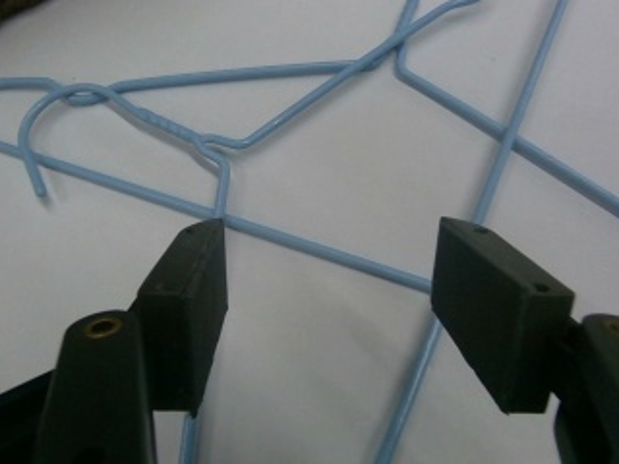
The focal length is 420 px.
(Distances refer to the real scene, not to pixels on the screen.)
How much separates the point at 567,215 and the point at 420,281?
67 millimetres

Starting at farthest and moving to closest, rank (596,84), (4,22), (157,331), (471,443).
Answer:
(4,22) > (596,84) > (471,443) > (157,331)

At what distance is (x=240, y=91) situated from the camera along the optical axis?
7.87 inches

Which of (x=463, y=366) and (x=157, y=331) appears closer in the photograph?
(x=157, y=331)

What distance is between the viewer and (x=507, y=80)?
0.199m

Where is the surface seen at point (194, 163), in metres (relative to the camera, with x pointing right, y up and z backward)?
(-0.051, 0.031, -0.185)

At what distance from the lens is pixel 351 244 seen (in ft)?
0.552

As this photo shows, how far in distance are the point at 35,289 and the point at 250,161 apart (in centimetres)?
10.2

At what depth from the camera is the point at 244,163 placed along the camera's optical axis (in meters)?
0.184

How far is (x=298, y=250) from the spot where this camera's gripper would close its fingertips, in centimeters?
5.5

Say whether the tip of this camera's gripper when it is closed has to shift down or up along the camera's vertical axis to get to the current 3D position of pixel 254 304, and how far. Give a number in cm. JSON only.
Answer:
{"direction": "down", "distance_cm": 1.9}

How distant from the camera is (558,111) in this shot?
0.192 meters

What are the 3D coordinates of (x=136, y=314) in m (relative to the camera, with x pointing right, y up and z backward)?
(-0.029, -0.014, -0.069)

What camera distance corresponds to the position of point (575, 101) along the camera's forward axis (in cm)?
19.3

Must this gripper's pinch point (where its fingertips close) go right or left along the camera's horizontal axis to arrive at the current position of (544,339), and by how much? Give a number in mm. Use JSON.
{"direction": "right", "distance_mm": 37}

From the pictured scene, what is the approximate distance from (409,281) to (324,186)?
0.173 feet

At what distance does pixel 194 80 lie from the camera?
201 millimetres

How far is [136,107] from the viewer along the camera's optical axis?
19.3 centimetres

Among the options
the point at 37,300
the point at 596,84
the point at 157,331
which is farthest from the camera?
the point at 596,84

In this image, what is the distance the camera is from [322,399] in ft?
0.479

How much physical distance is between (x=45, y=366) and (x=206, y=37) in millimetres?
170

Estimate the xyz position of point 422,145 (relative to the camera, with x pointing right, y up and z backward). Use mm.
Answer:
(49, 38, -186)

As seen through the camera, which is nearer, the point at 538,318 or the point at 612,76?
the point at 538,318

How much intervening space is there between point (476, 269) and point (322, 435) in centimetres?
8.8

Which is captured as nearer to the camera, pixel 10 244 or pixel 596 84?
pixel 10 244

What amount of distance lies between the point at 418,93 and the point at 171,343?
0.169 m

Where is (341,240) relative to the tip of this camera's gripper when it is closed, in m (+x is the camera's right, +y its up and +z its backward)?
(0.009, 0.005, -0.056)
